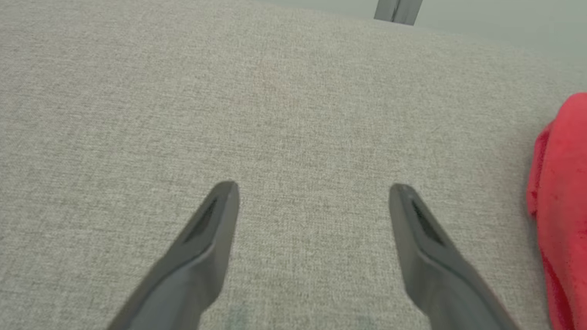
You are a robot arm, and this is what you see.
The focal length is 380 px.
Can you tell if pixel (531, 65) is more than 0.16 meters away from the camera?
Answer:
Yep.
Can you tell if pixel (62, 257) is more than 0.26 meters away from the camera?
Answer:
Nope.
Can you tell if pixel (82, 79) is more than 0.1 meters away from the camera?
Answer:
Yep.
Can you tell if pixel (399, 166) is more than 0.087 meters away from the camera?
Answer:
Yep.
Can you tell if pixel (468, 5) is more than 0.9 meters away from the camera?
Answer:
Nope.
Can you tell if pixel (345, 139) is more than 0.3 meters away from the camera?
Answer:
Nope.
